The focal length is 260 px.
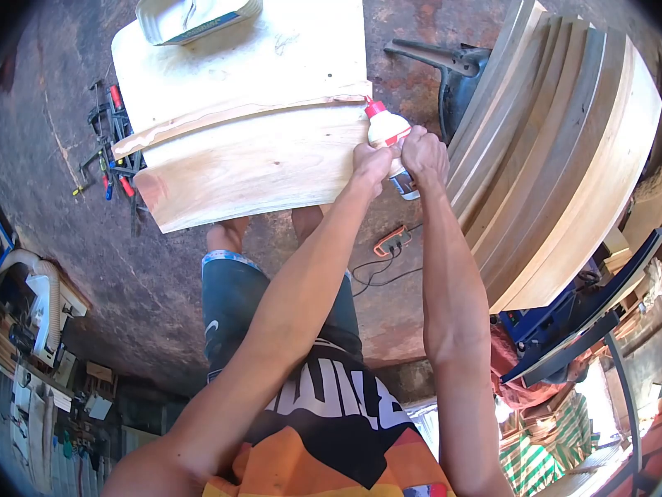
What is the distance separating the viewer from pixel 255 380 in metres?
0.200

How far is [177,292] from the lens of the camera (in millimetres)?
1379

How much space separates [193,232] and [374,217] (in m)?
0.869

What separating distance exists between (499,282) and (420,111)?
29.29 inches

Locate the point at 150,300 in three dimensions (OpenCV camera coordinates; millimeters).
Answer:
(-1236, 333, 1396)

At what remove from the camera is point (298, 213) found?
0.743 meters

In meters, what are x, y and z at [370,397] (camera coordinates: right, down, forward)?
(0.043, 0.164, 0.246)

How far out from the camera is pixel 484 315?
0.776 feet

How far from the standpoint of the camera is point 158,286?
1320 mm

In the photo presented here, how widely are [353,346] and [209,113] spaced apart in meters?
0.526

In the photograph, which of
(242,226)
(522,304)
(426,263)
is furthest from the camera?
(242,226)

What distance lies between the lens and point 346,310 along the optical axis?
525 mm

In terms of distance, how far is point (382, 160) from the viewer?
0.369 metres

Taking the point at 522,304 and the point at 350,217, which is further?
the point at 522,304

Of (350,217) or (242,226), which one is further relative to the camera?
(242,226)

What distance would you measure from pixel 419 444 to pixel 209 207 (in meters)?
0.573

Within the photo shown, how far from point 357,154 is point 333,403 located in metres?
0.358

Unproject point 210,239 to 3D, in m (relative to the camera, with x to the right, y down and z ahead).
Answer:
(-0.281, -0.024, 0.551)

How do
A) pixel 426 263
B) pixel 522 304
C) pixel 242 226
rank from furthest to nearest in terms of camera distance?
1. pixel 242 226
2. pixel 522 304
3. pixel 426 263

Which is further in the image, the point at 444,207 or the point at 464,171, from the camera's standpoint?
the point at 464,171

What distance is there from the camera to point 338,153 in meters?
0.480

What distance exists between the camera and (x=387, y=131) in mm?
394

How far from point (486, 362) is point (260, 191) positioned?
50.0 cm
